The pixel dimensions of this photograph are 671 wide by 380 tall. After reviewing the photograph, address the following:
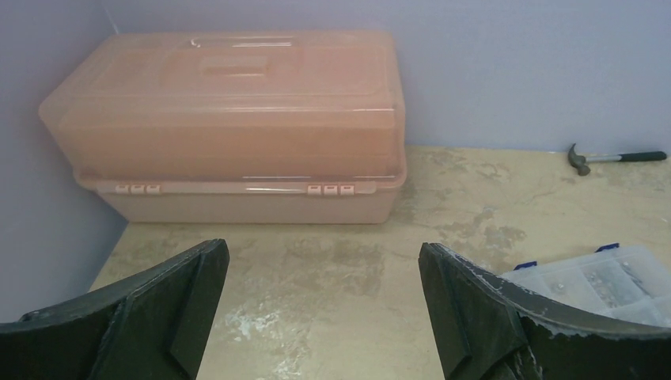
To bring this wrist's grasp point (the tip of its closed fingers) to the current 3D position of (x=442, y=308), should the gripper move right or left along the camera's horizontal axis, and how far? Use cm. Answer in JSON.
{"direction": "right", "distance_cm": 4.3}

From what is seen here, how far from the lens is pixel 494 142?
2.000 ft

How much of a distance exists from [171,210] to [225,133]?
0.572 ft

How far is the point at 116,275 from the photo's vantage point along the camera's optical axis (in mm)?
465

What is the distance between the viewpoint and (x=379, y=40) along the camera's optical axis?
1.478 ft

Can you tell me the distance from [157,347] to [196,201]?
1.272 feet

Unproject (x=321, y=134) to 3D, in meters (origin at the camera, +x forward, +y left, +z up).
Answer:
(0.374, 0.021, 0.064)

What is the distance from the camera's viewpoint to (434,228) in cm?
50.7

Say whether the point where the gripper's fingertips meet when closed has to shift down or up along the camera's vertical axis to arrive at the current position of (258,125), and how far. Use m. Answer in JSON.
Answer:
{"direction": "up", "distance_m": 0.097}

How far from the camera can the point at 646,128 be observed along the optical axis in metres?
0.564

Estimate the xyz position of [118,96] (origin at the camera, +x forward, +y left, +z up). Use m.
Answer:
(0.374, 0.248, 0.107)

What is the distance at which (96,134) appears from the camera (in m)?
0.380

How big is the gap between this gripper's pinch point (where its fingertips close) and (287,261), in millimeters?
341

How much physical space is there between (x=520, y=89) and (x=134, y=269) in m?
0.634

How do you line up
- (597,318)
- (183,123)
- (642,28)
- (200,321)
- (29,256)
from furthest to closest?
1. (642,28)
2. (29,256)
3. (183,123)
4. (200,321)
5. (597,318)

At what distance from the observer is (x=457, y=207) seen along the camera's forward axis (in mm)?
529

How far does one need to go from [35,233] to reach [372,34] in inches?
19.23

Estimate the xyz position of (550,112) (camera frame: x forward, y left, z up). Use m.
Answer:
(0.556, -0.346, 0.133)

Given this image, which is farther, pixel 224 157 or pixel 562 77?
pixel 562 77

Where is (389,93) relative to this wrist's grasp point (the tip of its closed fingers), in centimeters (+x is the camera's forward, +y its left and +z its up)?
(22.2, -6.1, 13.2)

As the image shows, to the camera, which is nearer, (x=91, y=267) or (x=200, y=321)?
(x=200, y=321)

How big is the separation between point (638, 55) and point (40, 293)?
0.849 meters

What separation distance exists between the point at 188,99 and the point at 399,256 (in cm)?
33.2

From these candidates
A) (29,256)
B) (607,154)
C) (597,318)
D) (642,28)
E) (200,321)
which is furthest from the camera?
(607,154)

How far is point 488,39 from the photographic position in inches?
18.77

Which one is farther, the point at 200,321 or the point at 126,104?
the point at 126,104

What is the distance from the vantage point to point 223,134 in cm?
37.7
